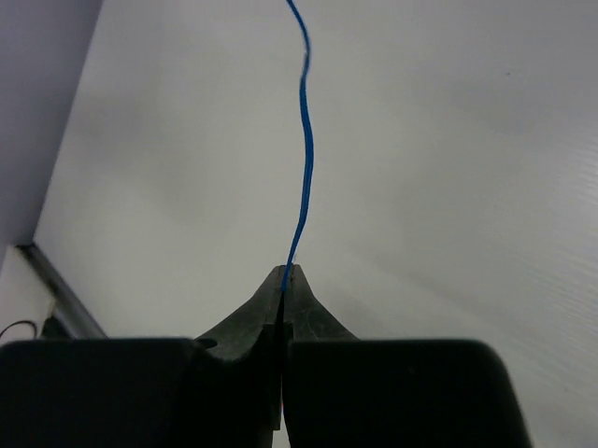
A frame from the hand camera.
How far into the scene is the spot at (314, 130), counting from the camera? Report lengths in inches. 10.5
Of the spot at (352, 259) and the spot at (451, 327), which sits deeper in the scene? spot at (352, 259)
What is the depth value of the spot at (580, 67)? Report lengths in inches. 7.1
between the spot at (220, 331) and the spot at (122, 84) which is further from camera spot at (122, 84)
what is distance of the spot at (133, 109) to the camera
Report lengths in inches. 16.2
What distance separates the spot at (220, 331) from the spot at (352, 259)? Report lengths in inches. 6.6
